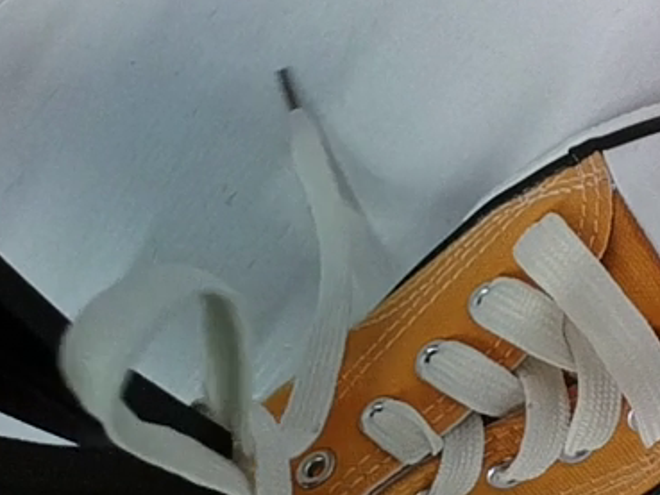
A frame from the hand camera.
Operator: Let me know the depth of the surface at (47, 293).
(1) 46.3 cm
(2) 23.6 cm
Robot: 2
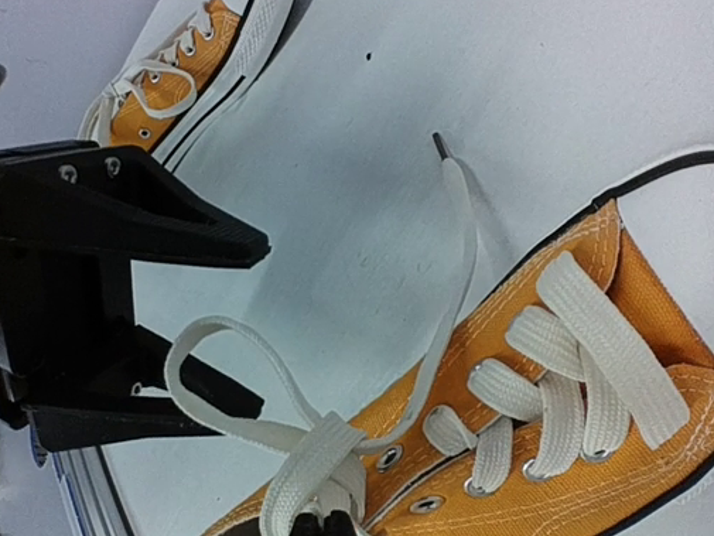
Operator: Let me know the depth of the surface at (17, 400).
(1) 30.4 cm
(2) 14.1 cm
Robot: 2
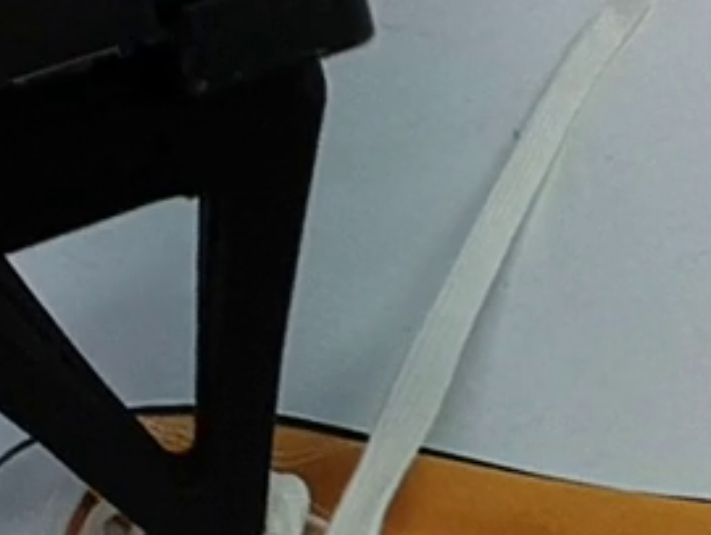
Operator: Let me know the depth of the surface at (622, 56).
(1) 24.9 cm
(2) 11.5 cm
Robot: 1
